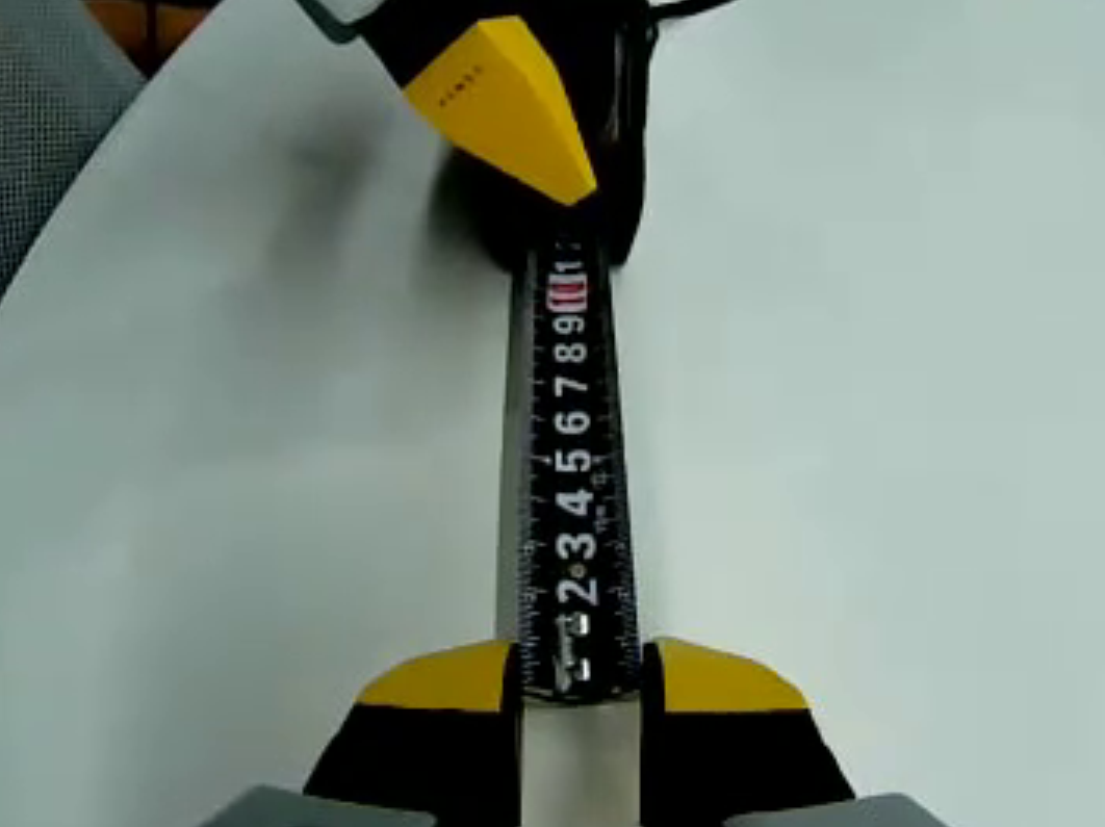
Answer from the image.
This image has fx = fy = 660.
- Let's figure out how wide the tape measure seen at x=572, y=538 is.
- About 21 mm, judging by the image.
